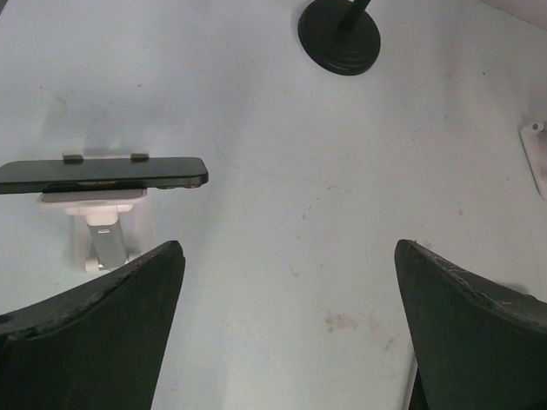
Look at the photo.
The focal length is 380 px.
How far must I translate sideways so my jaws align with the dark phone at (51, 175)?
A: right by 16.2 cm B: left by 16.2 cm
B
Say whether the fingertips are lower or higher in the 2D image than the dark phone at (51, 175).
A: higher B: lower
B
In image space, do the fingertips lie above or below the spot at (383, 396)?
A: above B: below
A
